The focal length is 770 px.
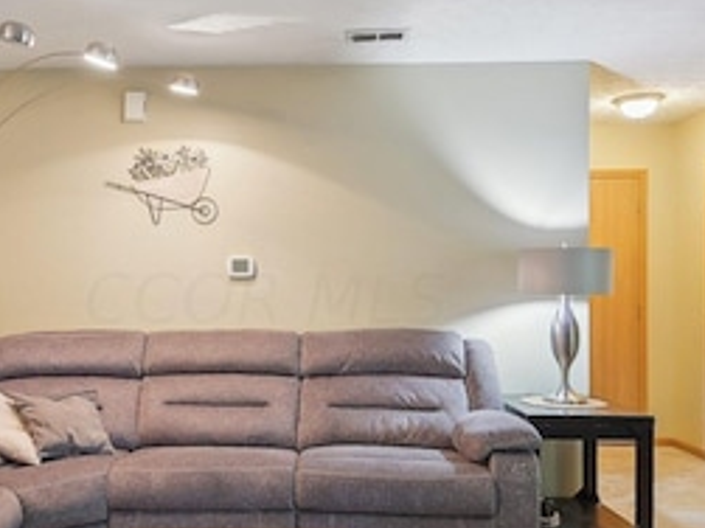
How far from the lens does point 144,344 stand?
12.4 feet

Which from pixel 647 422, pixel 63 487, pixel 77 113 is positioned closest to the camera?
pixel 63 487

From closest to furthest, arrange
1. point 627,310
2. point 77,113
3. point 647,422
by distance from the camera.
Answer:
point 647,422, point 77,113, point 627,310

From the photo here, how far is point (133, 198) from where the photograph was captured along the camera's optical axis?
4.21 metres

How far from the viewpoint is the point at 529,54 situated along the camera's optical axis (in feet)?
14.0

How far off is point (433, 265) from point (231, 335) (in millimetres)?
1214

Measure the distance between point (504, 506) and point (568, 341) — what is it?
116 centimetres

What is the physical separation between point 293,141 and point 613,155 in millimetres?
2825

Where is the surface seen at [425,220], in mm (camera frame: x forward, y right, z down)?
(4353, 373, -231)

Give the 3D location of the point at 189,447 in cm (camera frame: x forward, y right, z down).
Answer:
(342, -76, 85)

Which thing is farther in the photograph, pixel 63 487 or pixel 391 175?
pixel 391 175

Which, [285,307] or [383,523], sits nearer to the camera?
[383,523]

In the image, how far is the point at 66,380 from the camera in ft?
11.9

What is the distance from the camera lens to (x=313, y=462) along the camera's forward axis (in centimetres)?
320

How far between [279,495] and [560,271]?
5.79 feet

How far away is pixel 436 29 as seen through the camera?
3.77 metres

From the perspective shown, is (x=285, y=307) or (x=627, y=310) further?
(x=627, y=310)

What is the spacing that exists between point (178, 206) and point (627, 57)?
8.33 ft

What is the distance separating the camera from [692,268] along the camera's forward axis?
19.1 feet

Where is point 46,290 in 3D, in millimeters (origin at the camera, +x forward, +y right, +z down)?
(4165, -1744, 155)

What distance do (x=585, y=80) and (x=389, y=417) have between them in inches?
85.5

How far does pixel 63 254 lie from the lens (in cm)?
417

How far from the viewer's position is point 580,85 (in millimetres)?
4385
